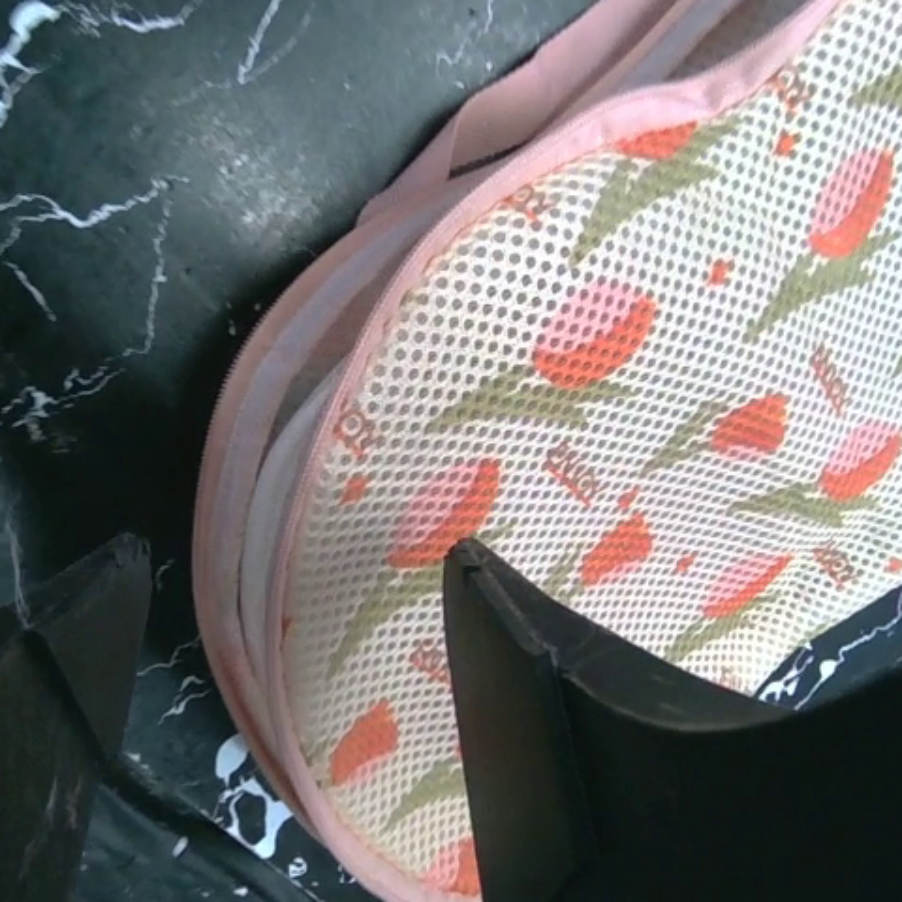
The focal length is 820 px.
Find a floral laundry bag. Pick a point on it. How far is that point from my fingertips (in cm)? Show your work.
Where the fingertips would meet: pixel (291, 556), depth ≈ 14.9 cm
Floral laundry bag: pixel (705, 352), depth ≈ 18.0 cm
Forward = object depth − fingertip depth = 18.0 − 14.9 = 3.1 cm
Right of the fingertips ≈ 9.0 cm
Down from the fingertips ≈ -4.1 cm
Total distance = √(forward² + right² + down²) = √(3.1² + 9.0² + (-4.1)²) = 10.4 cm
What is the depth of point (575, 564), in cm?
19.8
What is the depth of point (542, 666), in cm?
8.5
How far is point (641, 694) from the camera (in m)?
0.08
